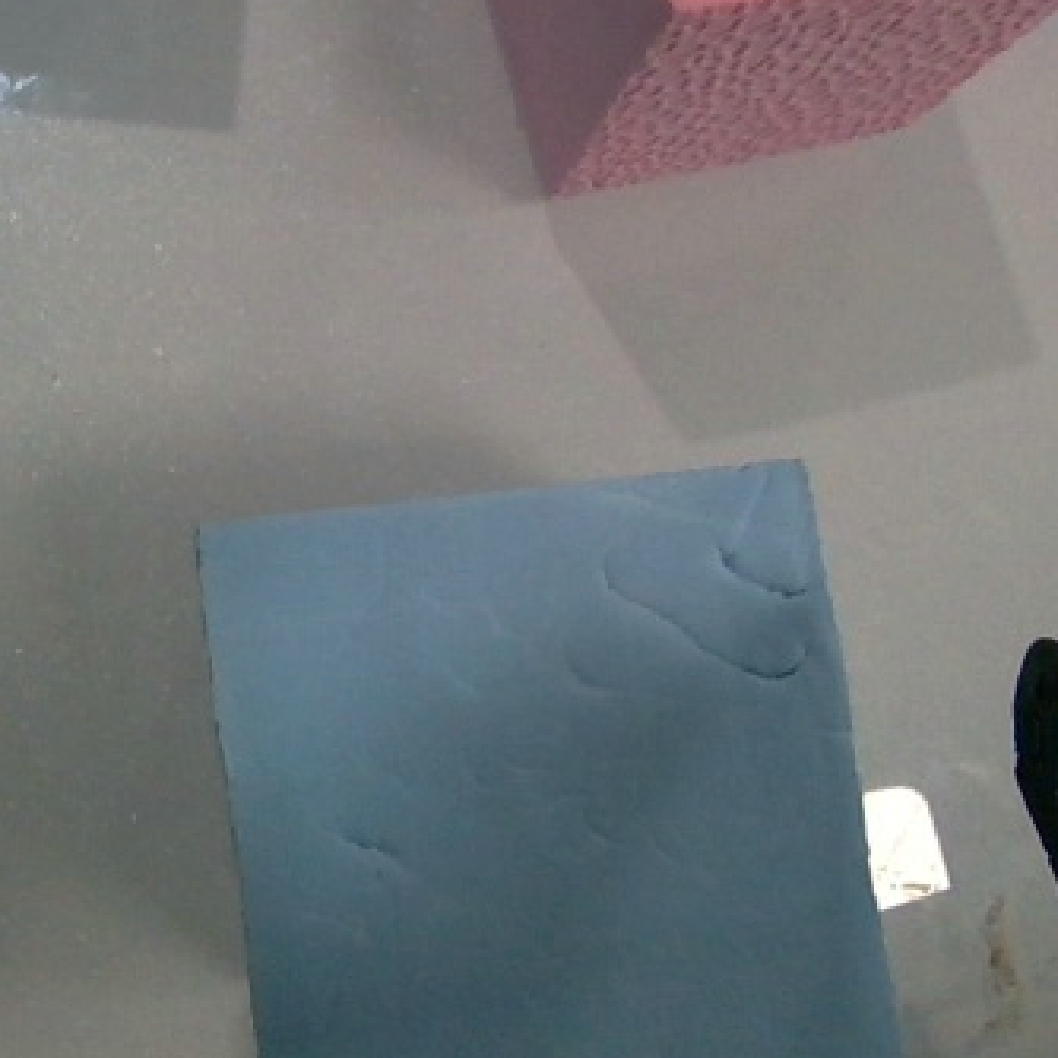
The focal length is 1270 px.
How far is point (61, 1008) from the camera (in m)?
0.167
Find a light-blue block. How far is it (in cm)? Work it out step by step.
Position in the image: (536, 726)
Opposite edges: (240, 853), (857, 779)
Apparent size = √((857 − 240)² + (853 − 779)²) = 621 px
Real size ≈ 5.7 cm
Depth = focal length × real size / apparent size = 1270 × 5.7 / 621 = 11.7 cm
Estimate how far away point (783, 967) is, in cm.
11.2
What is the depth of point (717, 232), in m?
0.196
